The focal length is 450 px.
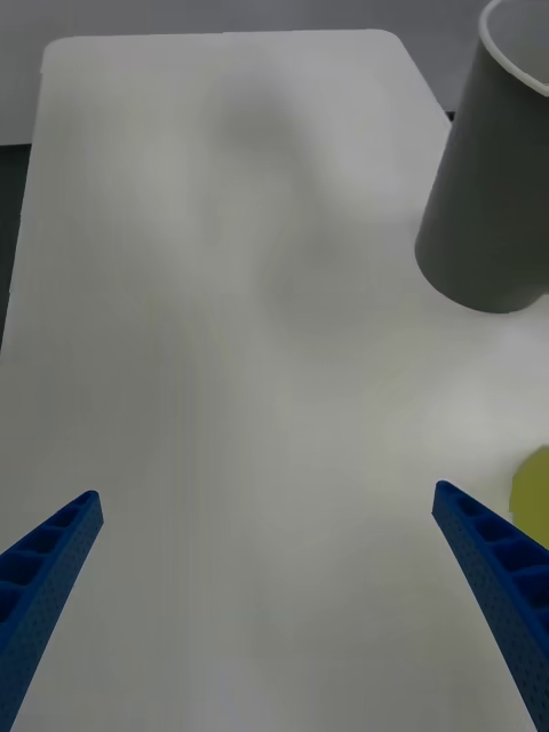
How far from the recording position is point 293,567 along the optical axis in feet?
1.155

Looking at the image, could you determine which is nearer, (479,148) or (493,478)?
(479,148)

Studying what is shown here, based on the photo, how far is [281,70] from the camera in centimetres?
72.0

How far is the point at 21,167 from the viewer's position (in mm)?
1716

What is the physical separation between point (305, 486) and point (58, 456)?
0.213 meters

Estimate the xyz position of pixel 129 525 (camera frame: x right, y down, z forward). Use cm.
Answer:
(-11.3, 12.5, 35.9)

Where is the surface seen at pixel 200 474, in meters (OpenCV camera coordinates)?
(-0.059, 0.089, 0.384)

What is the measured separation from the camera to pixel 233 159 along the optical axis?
1.972 ft

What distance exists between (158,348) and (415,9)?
1815mm

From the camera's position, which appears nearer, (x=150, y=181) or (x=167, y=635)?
(x=167, y=635)

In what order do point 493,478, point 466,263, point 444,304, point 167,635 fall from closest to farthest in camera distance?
point 167,635 < point 493,478 < point 466,263 < point 444,304

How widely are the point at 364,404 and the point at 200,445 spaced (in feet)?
0.516

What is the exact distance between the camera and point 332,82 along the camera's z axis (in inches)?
27.93

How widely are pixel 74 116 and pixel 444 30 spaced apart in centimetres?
166.9

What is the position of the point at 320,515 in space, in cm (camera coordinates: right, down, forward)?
(4.2, 12.1, 37.3)

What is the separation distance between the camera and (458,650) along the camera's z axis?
33.0cm

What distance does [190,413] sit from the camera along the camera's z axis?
412 millimetres

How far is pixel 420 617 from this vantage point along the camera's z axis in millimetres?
339

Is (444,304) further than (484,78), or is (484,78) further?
(444,304)

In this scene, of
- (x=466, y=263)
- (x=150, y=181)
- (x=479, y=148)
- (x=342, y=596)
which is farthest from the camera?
(x=150, y=181)

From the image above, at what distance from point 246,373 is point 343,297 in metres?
0.142

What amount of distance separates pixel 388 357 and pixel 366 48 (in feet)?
2.064

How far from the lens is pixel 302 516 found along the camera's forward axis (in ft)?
1.222
